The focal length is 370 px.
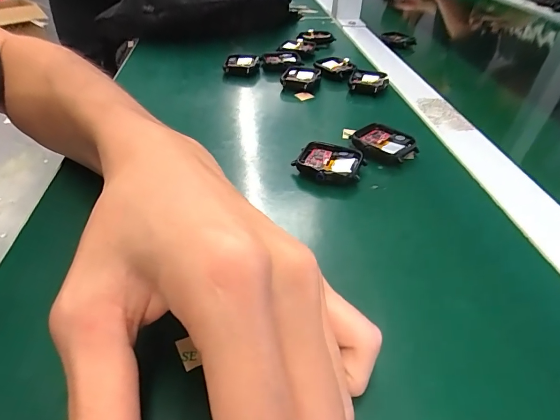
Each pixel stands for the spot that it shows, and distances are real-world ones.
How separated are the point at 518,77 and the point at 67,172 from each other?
1.610 metres

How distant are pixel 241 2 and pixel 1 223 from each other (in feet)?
4.304

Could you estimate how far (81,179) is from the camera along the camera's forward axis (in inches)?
9.62

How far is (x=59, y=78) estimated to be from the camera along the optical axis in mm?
238

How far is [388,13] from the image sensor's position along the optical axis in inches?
65.20

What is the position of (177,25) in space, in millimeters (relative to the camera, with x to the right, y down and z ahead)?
(-128, -229, 452)

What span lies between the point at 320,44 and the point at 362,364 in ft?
1.430

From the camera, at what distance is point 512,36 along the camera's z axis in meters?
1.233

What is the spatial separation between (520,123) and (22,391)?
0.928m

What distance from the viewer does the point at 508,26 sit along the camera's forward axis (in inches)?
46.95

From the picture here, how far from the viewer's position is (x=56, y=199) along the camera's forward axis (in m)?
0.237

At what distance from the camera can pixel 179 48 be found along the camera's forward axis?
0.477 m

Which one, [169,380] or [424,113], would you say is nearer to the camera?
[169,380]

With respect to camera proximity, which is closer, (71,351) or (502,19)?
(71,351)

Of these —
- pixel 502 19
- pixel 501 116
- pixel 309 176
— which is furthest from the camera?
pixel 501 116

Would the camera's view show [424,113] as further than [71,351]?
Yes

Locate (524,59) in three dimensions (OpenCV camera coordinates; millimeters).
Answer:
(878, -540, 1311)

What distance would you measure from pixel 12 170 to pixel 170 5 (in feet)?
5.217

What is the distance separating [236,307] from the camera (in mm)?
91

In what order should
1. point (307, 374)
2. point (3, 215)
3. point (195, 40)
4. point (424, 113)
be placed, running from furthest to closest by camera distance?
point (3, 215)
point (195, 40)
point (424, 113)
point (307, 374)

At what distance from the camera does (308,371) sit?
0.102 m

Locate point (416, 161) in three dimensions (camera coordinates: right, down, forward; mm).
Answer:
(105, -37, 279)

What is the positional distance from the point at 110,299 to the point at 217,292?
1.74 inches
